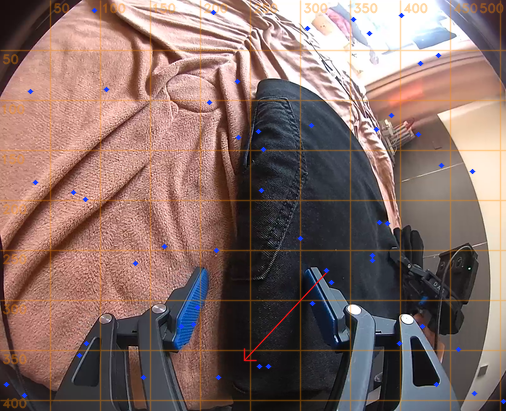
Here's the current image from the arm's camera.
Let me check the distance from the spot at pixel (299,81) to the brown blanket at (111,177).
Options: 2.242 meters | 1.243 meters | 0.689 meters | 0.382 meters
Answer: 0.382 meters
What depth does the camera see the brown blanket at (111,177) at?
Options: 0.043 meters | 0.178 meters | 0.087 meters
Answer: 0.087 meters
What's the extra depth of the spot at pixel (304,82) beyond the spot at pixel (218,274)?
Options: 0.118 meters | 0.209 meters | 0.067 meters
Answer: 0.209 meters
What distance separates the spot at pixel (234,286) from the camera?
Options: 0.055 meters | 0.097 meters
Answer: 0.097 meters
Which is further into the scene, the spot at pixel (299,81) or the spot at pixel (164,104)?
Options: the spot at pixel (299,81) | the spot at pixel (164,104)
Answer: the spot at pixel (299,81)
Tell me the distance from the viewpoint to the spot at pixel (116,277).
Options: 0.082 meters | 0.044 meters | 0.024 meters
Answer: 0.082 meters
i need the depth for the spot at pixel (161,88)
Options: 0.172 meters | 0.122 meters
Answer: 0.122 meters
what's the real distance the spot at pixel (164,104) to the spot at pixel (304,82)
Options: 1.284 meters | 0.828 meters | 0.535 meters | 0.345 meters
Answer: 0.345 meters
